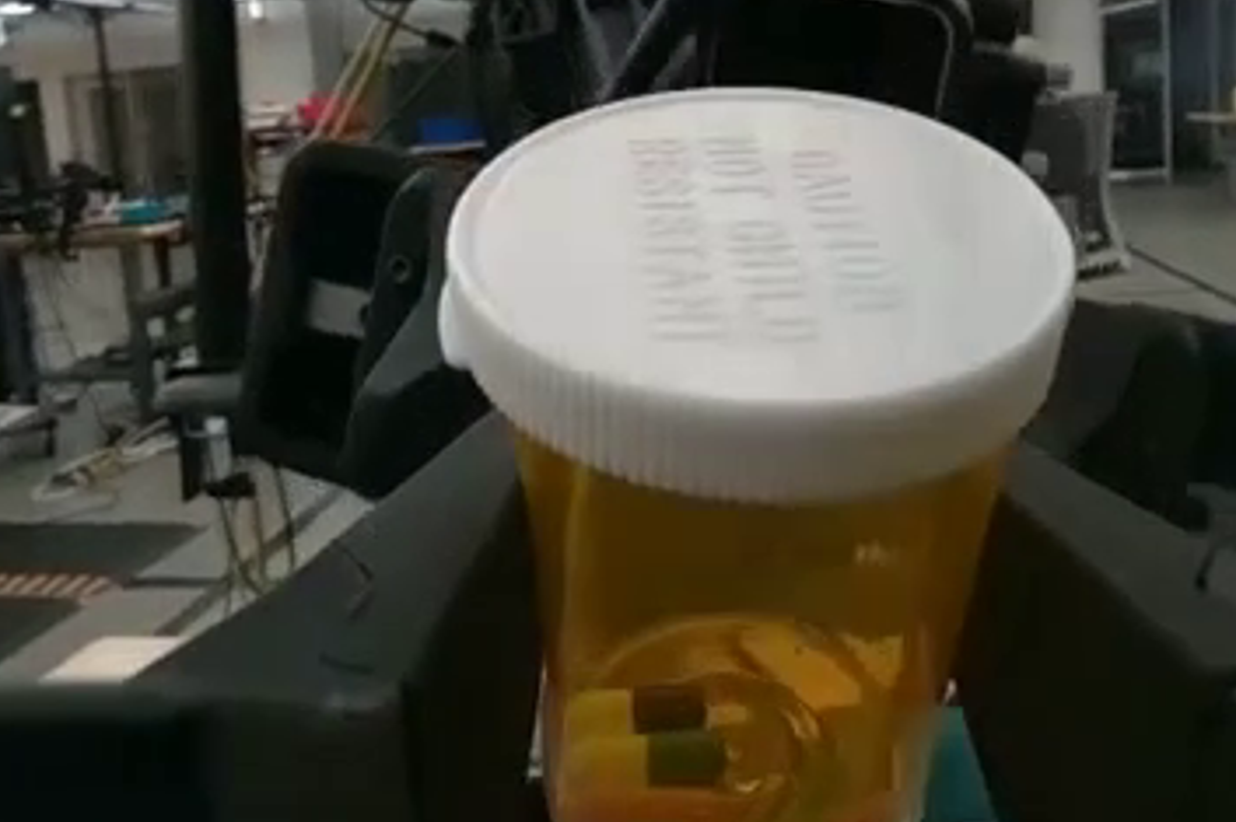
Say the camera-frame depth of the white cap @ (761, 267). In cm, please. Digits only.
8.1
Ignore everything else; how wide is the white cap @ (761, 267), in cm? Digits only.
4.3
